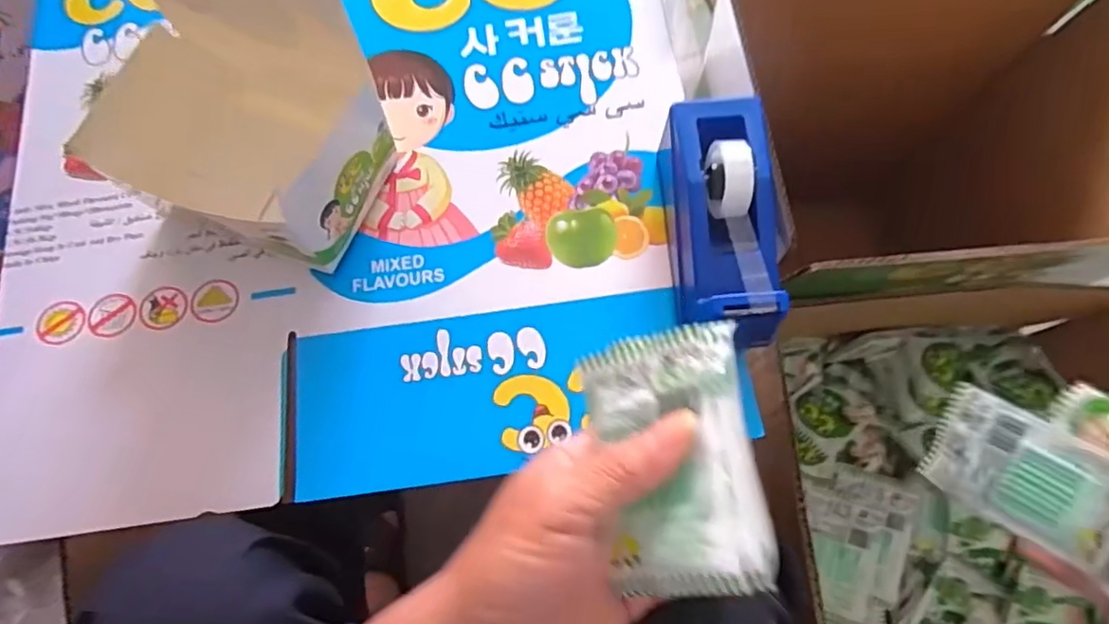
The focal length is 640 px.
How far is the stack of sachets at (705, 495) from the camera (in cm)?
27.0
